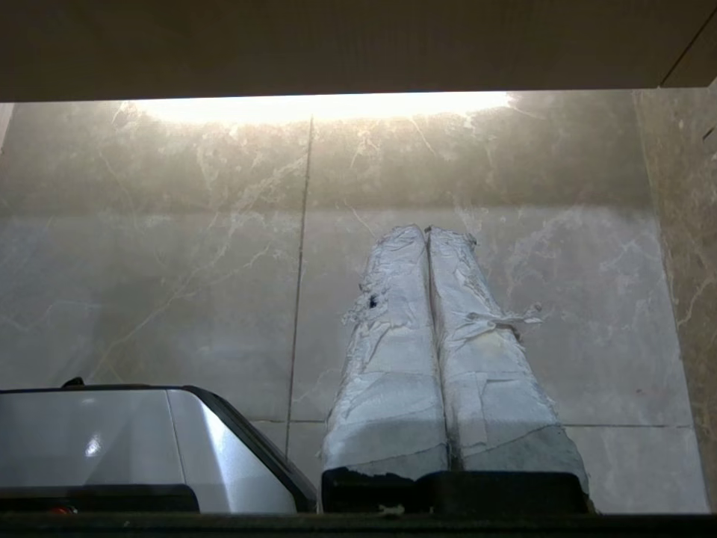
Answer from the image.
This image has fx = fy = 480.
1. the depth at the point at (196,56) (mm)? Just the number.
548
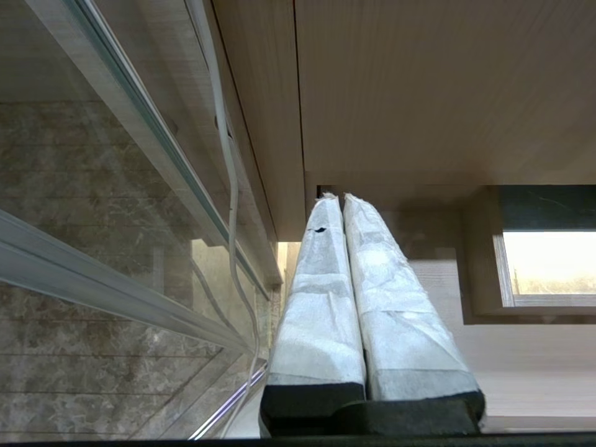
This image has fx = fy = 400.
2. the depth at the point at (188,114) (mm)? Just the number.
321
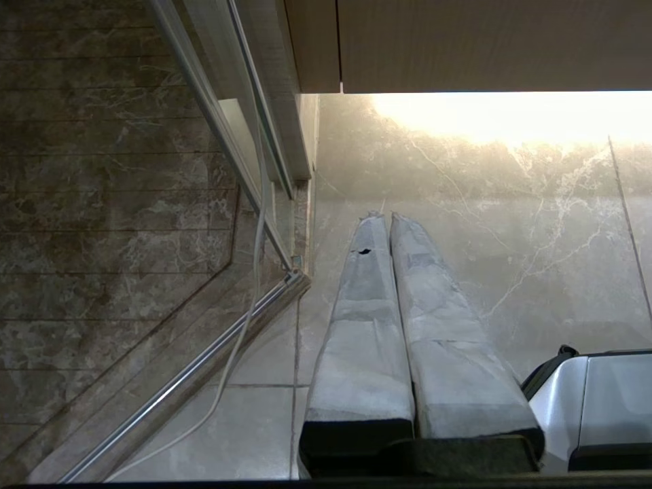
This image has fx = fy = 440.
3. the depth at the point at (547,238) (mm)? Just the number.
751
